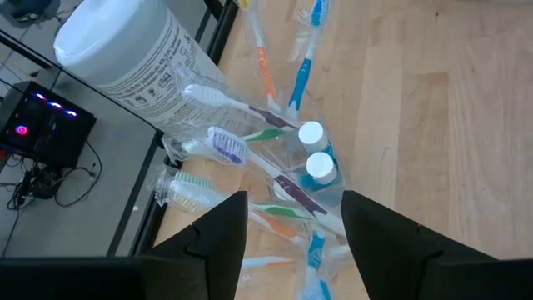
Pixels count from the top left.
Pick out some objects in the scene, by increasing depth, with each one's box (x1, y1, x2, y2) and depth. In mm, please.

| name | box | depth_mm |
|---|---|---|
| small white-capped bottle | [306, 152, 337, 185] | 219 |
| white plastic canister | [54, 0, 224, 126] | 220 |
| green toothbrush | [251, 203, 316, 221] | 220 |
| small white-capped bottle | [298, 121, 331, 153] | 235 |
| black electronic box | [0, 82, 96, 168] | 1869 |

